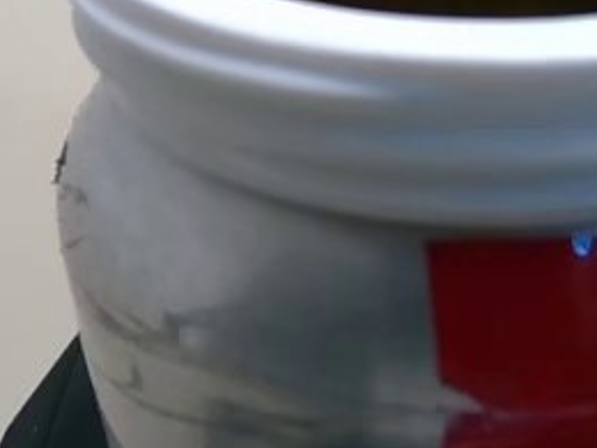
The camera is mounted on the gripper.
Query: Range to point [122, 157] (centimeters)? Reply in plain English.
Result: Depth: 6.4 cm.
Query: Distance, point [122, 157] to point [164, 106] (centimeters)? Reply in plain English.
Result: 0.8 cm or so.
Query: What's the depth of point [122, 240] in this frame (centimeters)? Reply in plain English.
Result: It's roughly 6.4 cm from the lens.
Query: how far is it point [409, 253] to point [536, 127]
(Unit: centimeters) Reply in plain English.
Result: 1.1 cm
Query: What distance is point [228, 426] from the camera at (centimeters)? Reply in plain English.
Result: Approximately 6.1 cm.
